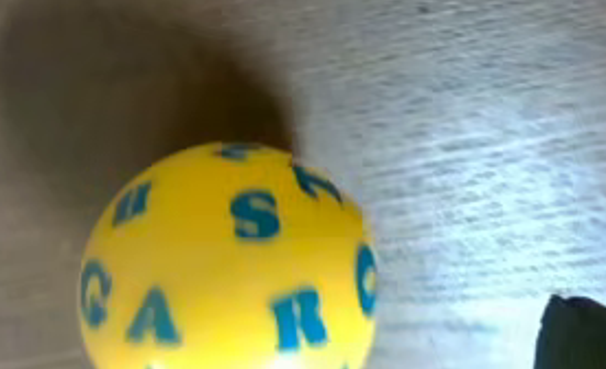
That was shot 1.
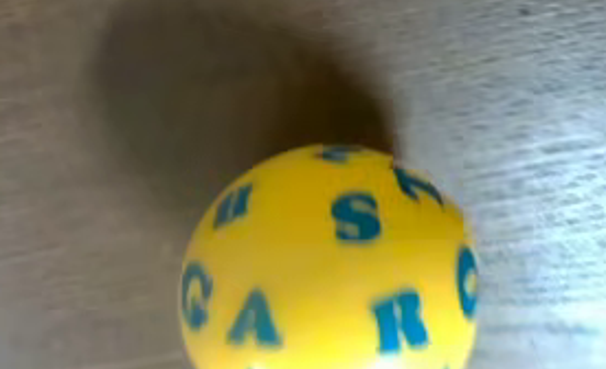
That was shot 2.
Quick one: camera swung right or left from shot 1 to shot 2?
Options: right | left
left
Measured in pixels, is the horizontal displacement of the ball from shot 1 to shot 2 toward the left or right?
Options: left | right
right
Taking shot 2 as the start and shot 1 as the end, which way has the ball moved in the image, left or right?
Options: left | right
left
